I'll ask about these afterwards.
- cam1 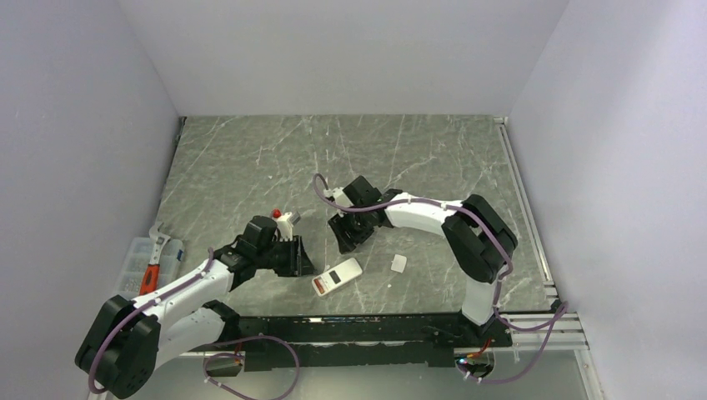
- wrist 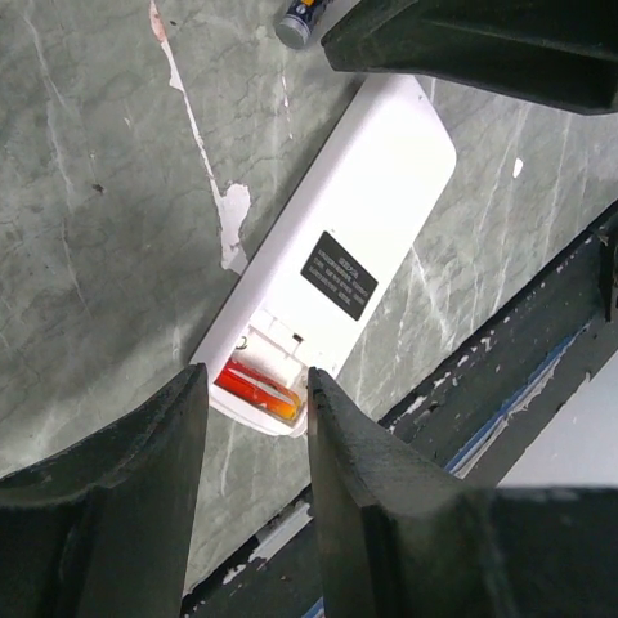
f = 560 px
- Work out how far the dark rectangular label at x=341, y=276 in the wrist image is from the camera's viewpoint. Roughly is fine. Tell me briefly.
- I'd say 0.19 metres.
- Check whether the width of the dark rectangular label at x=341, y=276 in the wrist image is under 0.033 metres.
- Yes
